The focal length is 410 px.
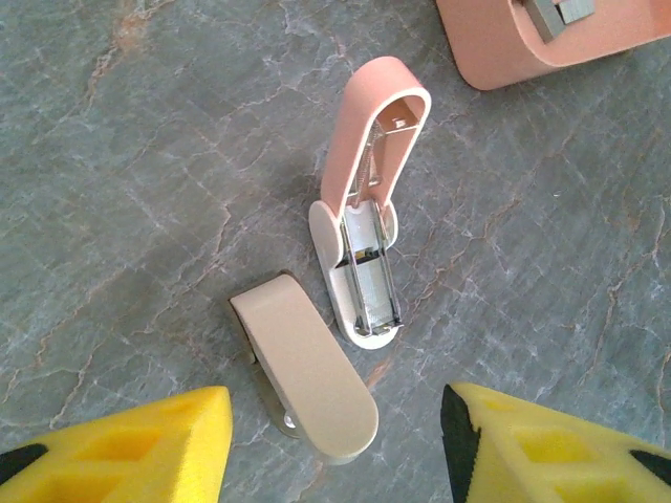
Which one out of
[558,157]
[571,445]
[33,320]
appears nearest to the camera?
[571,445]

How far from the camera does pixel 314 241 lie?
173mm

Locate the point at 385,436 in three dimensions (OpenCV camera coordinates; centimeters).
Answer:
(2.5, 8.2, 18.4)

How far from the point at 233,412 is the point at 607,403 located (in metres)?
0.216

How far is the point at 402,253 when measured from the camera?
19.0cm

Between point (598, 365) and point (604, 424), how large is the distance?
0.114 feet

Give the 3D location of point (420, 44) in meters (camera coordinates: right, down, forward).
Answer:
(0.044, -0.101, 0.199)

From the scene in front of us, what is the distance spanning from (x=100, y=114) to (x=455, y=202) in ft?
0.513

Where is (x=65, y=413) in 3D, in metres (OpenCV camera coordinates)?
(-0.090, 0.055, 0.139)

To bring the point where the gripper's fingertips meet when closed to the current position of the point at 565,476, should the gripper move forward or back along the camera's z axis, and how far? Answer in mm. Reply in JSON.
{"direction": "back", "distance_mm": 37}

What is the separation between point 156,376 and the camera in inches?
5.90

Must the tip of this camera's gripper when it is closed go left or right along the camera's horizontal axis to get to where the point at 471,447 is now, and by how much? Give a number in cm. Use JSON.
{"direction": "right", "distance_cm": 2.4}

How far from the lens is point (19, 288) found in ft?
0.444

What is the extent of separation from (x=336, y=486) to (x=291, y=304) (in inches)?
3.57

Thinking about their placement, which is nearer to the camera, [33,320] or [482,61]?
[33,320]

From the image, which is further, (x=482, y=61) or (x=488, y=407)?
(x=482, y=61)

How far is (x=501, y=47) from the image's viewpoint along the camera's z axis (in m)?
0.174

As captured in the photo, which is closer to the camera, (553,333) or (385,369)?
(385,369)

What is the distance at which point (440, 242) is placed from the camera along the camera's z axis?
0.198m

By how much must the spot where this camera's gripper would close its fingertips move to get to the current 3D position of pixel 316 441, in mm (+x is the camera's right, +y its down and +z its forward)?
(-5, 21, 28)

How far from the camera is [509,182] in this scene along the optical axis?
0.709 ft

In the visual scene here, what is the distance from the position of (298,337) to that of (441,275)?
0.091 meters

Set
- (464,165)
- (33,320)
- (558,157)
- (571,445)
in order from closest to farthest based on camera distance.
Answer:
(571,445) → (33,320) → (464,165) → (558,157)

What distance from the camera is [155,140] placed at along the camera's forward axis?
0.501ft

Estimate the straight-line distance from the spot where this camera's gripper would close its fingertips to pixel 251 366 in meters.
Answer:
0.077

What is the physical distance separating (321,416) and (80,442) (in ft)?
0.239

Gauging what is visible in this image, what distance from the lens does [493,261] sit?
210 mm
